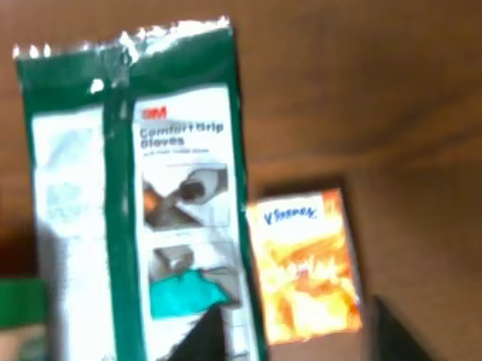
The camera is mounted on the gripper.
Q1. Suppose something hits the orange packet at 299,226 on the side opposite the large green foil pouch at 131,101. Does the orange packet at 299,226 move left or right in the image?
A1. left

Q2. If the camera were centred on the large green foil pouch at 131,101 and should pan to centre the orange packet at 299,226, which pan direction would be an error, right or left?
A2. left

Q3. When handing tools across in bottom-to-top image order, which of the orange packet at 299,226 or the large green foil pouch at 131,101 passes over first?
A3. the orange packet

